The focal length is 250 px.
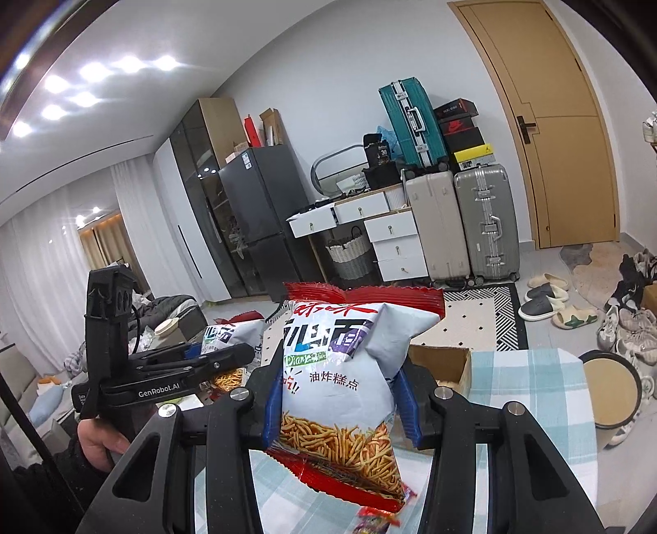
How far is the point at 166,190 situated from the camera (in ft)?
10.085

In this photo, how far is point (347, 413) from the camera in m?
0.084

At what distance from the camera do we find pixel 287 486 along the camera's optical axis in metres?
0.369

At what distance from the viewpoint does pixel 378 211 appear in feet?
6.113

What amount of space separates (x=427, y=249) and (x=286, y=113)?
204.9 cm

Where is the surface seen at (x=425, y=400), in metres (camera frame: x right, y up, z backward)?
(0.028, -0.038, -0.074)

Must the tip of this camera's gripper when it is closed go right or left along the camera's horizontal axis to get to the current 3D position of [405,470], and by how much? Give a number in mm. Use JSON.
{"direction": "right", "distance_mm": 113}

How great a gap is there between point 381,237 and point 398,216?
23.3 cm

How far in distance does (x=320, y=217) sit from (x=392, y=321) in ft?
6.869

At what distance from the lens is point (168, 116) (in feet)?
7.277

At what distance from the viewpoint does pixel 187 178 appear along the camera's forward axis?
276.0 centimetres

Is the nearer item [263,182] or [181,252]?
[263,182]

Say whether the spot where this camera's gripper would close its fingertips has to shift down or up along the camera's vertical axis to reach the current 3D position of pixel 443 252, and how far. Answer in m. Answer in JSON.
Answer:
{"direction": "up", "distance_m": 0.274}

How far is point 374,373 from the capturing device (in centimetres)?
9.1

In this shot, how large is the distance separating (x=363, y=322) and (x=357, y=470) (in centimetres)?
5.9

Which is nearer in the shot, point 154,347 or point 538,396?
point 538,396

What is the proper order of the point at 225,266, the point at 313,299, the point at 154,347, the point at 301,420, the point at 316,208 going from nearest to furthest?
the point at 301,420 → the point at 313,299 → the point at 154,347 → the point at 316,208 → the point at 225,266

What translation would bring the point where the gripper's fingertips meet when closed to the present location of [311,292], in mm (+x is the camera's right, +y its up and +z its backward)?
(-16, 32, -1)

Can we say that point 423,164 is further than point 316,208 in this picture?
No

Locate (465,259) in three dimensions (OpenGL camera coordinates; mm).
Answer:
(923, 184, -1696)

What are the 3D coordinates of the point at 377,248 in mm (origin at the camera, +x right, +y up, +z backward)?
(311, 292, -2048)

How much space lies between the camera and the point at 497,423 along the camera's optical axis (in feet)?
0.198

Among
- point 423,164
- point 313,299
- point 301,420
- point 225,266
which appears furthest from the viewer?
point 225,266

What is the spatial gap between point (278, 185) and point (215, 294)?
7.111ft

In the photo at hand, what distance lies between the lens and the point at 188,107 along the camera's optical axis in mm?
2264

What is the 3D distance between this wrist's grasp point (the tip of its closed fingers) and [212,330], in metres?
0.131

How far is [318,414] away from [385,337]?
40 mm
